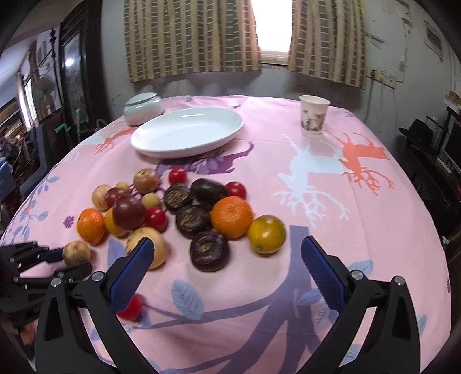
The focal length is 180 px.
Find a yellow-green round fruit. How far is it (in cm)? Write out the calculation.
Pixel: (266, 234)
Edge pixels: (249, 241), (284, 227)
Apparent size = √((284 − 249)² + (241 − 227)²) = 38 px
Physical size ≈ 3.6 cm
Depth = focal length × physical size ÷ apparent size = 180 × 3.6 ÷ 38 = 17.1 cm
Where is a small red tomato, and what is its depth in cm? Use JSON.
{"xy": [236, 188], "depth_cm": 22.2}
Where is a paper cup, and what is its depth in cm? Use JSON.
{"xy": [314, 107], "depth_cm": 32.2}
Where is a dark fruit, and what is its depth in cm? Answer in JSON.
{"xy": [210, 252], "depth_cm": 16.1}
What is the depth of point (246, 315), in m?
0.127
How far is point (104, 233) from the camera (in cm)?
19.6
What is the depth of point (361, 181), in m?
0.234
